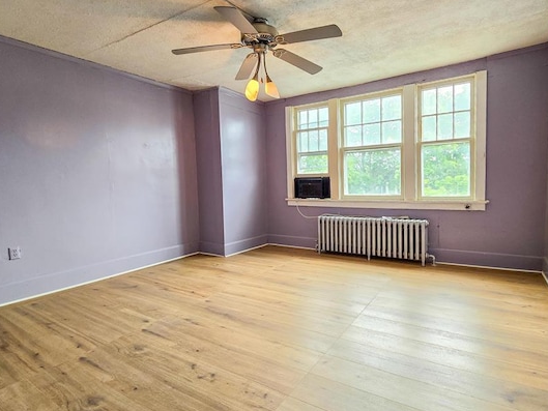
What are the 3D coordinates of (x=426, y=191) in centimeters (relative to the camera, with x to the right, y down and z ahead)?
(214, -20, 426)

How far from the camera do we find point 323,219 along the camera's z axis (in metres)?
4.97

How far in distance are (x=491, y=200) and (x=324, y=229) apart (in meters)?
2.30

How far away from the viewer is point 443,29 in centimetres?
300

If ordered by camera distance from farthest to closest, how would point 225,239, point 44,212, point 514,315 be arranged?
point 225,239 → point 44,212 → point 514,315

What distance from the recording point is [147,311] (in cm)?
292

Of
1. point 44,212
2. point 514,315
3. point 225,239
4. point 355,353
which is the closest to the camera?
point 355,353

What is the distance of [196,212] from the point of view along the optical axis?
5.26 meters

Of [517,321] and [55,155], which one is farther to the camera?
[55,155]

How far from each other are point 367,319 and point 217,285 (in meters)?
1.78

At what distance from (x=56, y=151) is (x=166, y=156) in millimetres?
1428

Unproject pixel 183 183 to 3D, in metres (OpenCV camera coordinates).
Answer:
(-1.41, -0.34, 5.08)

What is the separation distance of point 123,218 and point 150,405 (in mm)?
3092

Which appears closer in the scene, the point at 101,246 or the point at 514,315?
the point at 514,315

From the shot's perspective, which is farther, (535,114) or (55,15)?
(535,114)

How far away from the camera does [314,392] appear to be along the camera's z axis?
1.65m

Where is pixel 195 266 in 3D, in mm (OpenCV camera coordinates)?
(-1090, 864, 4439)

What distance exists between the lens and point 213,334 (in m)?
2.39

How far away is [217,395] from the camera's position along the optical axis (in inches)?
66.1

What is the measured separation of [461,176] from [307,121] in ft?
8.45

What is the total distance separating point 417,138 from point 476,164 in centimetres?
81

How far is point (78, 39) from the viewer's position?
10.9 feet

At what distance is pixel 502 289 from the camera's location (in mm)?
2994
